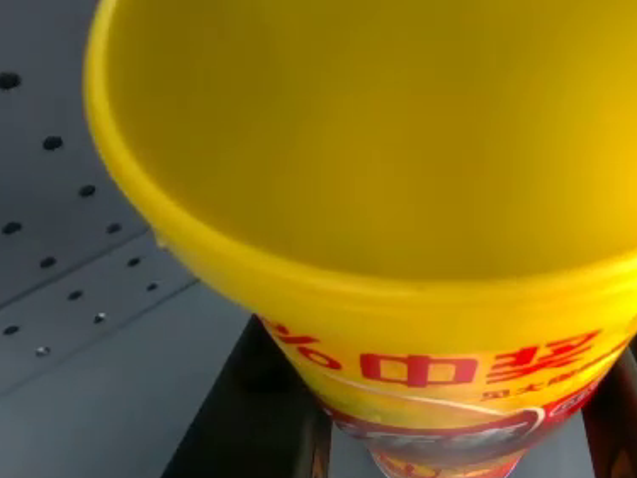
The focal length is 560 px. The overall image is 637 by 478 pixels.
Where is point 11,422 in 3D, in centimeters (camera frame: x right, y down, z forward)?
(-12.4, 7.5, 24.8)

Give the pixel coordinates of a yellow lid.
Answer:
(457,187)

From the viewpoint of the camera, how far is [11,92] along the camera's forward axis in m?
0.180

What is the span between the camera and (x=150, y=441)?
0.780ft

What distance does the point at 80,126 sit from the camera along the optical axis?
19.8cm

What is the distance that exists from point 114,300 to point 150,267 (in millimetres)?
21

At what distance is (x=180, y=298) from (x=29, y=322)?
0.060m

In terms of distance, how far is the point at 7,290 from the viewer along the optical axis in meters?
0.227

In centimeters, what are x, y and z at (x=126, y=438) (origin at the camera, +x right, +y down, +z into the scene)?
(-7.7, 8.2, 24.0)

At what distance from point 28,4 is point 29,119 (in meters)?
0.037

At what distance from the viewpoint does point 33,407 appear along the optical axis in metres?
0.250

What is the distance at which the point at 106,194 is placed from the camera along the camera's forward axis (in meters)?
0.222

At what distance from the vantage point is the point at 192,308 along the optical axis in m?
0.269

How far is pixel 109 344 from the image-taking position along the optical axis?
0.866ft
